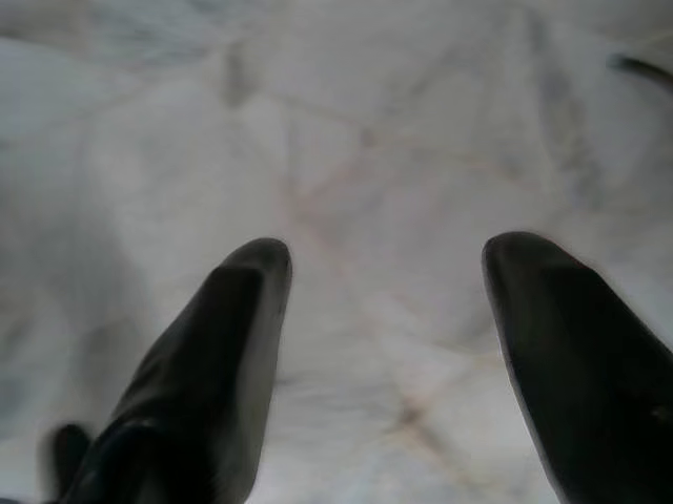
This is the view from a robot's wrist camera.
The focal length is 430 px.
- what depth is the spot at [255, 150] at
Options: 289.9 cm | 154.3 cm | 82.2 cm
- 82.2 cm
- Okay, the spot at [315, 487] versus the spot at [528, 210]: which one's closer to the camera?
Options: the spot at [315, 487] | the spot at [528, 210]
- the spot at [315, 487]
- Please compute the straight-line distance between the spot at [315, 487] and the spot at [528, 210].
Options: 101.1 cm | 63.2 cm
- 63.2 cm
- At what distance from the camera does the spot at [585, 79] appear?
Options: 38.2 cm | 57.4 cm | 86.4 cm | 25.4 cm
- 86.4 cm
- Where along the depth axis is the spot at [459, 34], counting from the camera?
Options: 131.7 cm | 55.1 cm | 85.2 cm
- 85.2 cm
